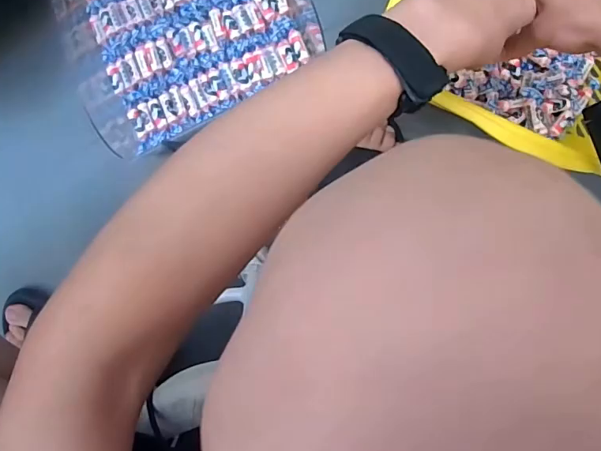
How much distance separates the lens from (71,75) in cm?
53.3

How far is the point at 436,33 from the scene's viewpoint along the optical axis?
244 mm

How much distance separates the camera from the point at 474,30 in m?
0.26

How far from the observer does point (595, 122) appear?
12.88 inches

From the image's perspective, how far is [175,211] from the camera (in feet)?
0.64

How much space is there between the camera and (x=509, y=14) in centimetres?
28.7

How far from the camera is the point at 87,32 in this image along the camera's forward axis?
0.52 meters

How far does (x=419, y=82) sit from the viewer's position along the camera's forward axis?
237mm
